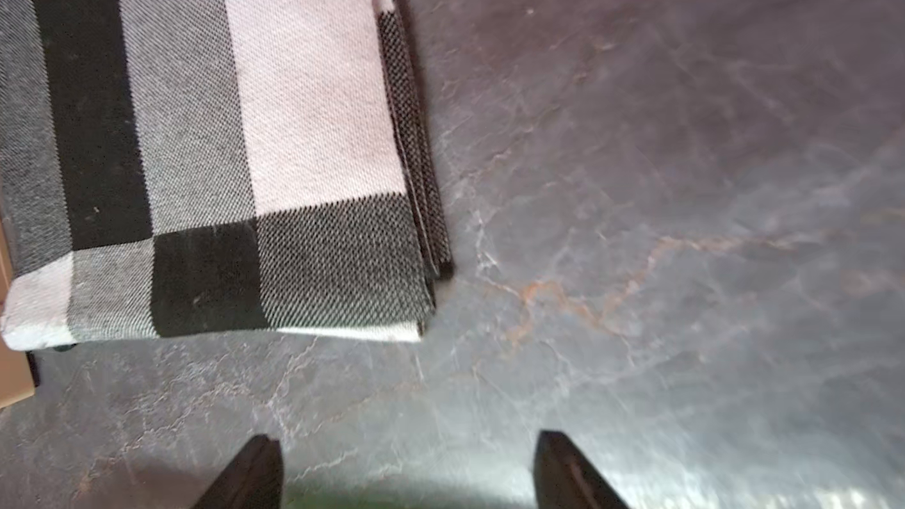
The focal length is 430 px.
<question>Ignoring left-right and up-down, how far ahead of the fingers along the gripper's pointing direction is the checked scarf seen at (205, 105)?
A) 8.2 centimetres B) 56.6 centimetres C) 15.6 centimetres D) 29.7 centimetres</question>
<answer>C)</answer>
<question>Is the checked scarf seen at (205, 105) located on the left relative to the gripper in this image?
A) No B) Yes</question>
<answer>B)</answer>
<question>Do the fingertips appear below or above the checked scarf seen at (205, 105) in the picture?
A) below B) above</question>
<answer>A)</answer>
